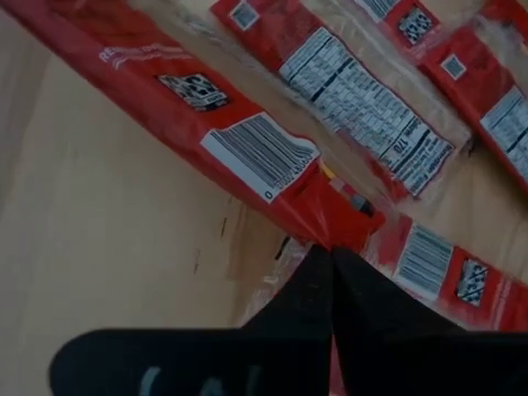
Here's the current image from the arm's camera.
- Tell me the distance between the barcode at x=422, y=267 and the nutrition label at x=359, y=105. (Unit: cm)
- Roughly 9.6 centimeters.
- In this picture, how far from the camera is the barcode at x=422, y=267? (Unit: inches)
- Roughly 7.4 inches.
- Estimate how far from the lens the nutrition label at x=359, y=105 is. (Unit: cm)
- Roughly 20.0 centimeters.
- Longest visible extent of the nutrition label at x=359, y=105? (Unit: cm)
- Roughly 10.6 centimeters.
